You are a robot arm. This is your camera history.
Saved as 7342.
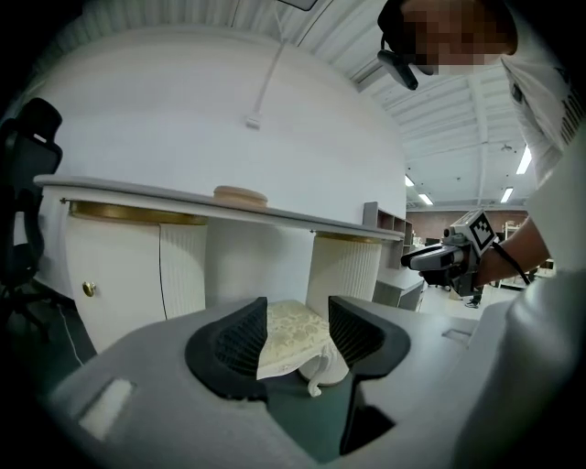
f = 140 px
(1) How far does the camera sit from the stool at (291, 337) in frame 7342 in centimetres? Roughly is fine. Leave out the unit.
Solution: 35
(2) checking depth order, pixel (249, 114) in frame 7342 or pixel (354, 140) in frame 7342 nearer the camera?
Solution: pixel (249, 114) in frame 7342
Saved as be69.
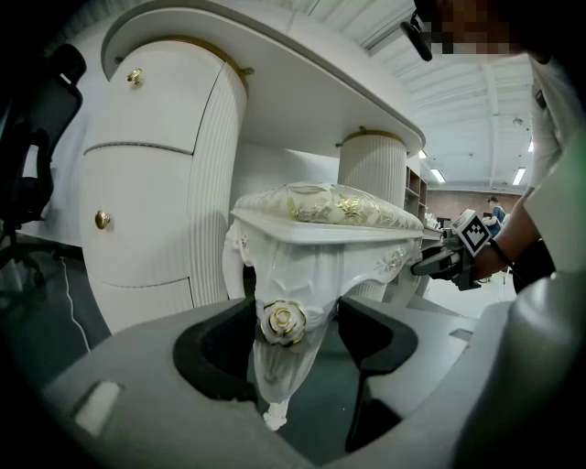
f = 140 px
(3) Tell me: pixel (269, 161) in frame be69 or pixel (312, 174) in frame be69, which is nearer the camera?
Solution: pixel (269, 161) in frame be69
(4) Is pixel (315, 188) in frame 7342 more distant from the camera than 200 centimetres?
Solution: no
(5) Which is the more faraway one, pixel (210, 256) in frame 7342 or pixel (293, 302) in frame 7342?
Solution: pixel (210, 256) in frame 7342
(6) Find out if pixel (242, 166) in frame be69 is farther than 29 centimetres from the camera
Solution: yes
